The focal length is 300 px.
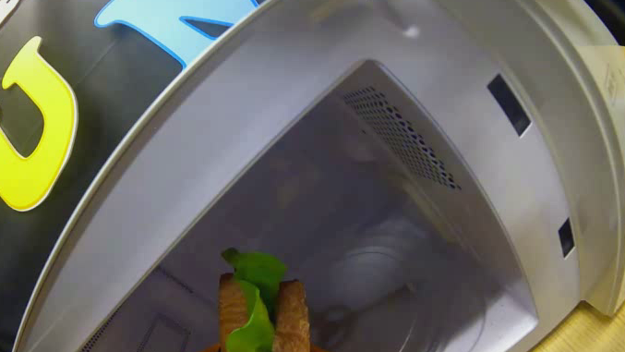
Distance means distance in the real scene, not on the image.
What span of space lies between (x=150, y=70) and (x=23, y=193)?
0.324 meters

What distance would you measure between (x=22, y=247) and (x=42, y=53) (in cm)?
41.5

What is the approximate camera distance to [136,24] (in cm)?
34.8

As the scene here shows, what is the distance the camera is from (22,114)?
1.040ft

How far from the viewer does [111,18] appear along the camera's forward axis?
340 millimetres

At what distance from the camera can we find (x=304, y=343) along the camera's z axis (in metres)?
0.106

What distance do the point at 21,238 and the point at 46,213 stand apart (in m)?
0.101

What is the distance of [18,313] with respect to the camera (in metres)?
0.320

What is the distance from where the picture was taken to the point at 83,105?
0.342 meters

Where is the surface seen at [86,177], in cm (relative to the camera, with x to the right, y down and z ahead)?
(-33.2, -1.1, 34.7)

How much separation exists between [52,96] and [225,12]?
31.1 cm

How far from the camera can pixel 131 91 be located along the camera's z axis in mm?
355

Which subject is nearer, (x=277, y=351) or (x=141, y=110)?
(x=277, y=351)

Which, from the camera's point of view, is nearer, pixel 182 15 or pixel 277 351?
pixel 277 351

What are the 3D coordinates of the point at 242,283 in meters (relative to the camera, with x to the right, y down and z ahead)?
(-0.030, 0.052, 0.117)

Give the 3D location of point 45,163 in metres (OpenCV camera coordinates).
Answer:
(-0.411, -0.046, 0.326)

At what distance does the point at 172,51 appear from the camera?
361mm

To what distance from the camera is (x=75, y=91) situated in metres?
0.338

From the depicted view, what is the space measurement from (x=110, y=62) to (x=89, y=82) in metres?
0.049

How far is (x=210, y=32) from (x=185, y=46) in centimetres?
4.3
